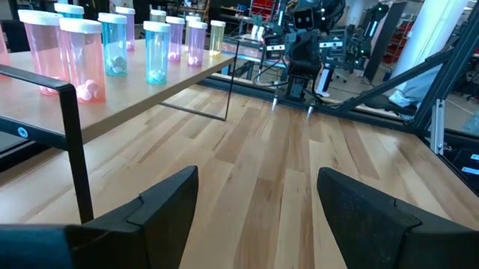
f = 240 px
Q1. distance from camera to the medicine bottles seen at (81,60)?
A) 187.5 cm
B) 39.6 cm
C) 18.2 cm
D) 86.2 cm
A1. C

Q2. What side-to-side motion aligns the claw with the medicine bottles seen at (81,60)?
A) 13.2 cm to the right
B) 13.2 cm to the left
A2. B

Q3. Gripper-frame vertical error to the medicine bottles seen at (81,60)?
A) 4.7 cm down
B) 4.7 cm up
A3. B

